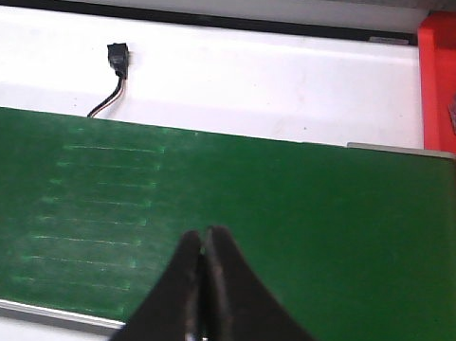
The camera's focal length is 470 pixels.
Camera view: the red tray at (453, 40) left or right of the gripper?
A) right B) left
A) right
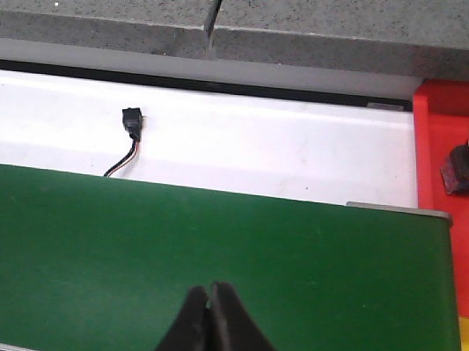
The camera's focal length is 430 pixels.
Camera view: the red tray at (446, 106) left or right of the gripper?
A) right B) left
A) right
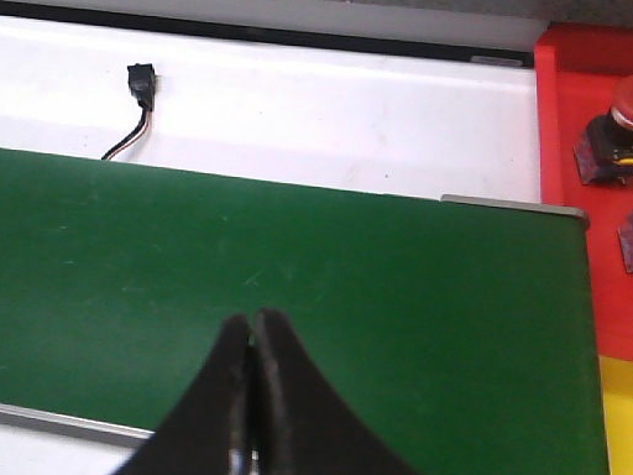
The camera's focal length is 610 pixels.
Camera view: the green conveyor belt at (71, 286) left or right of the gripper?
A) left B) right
A) left
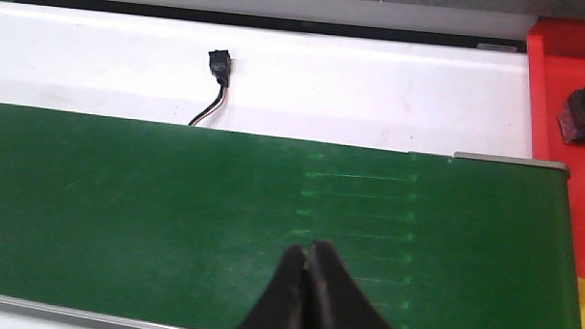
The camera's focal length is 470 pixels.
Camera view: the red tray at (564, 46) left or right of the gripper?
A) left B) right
B) right
